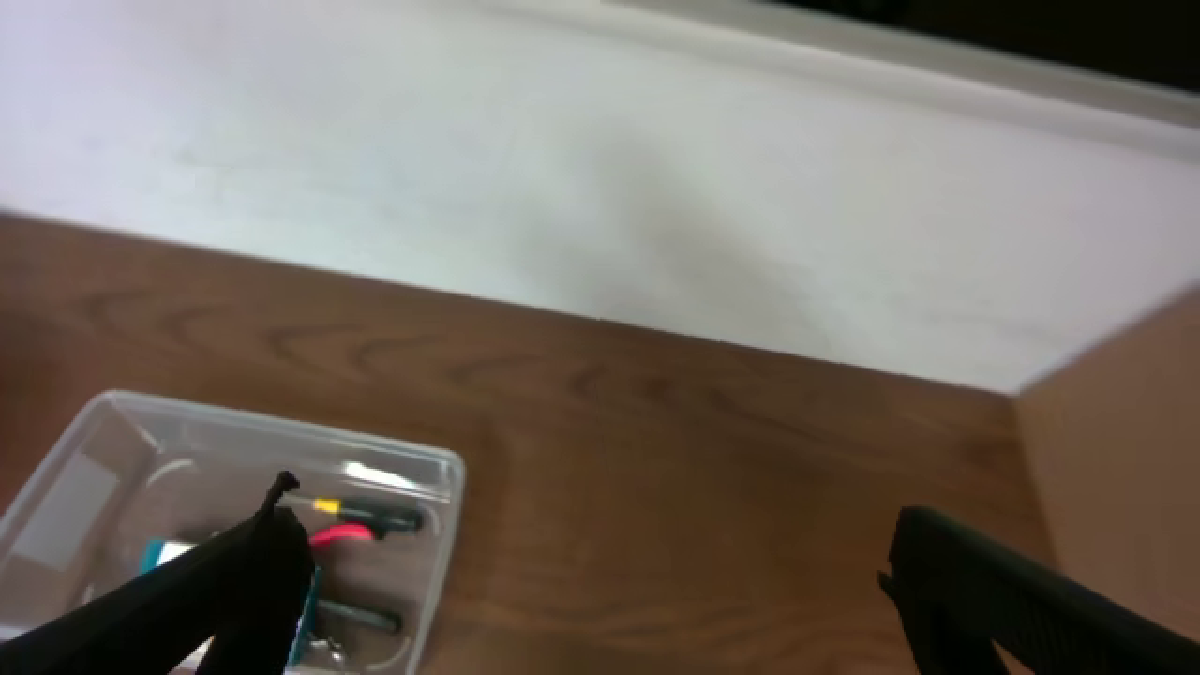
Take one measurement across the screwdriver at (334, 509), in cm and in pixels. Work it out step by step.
Real size ≈ 13.7 cm
Edge pixels: (281, 499), (419, 526)
Apparent size = √((419 - 281)² + (526 - 499)²) = 141 px
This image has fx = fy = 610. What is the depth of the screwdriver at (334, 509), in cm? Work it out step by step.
Depth = focal length · real size / apparent size = 610 · 13.7 / 141 = 59.3 cm
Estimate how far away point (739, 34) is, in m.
0.434
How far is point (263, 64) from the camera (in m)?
0.497
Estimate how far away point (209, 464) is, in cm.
58.3
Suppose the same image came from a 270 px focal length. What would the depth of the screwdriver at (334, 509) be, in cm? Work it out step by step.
Depth = focal length · real size / apparent size = 270 · 13.7 / 141 = 26.2 cm
